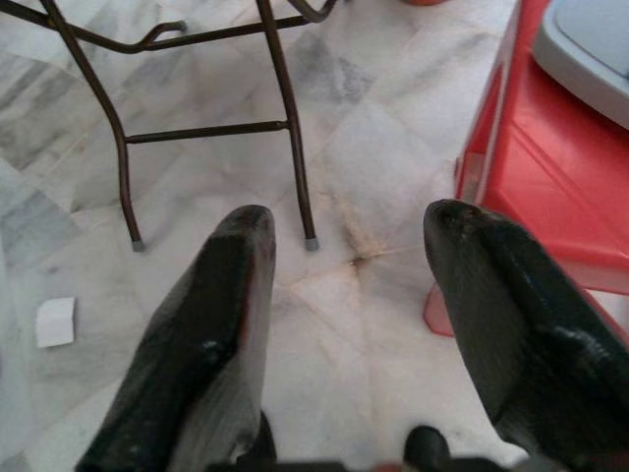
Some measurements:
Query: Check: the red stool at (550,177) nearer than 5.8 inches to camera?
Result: No.
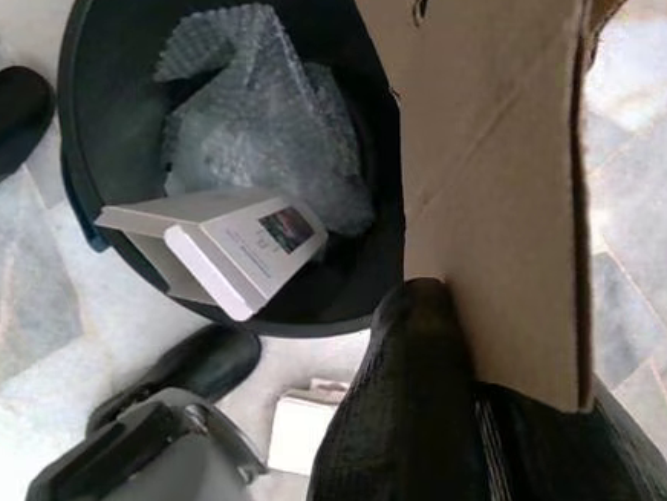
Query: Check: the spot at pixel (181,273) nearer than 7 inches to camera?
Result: No.
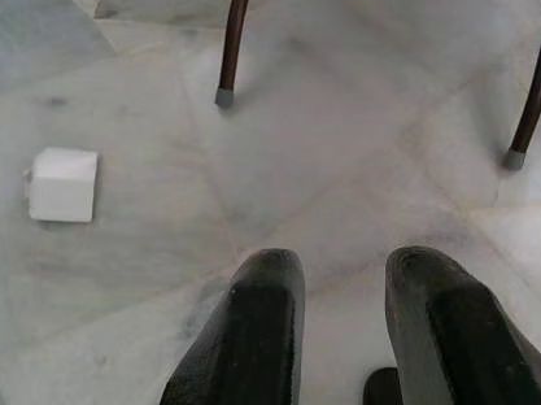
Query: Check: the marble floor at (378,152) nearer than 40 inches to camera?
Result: Yes.
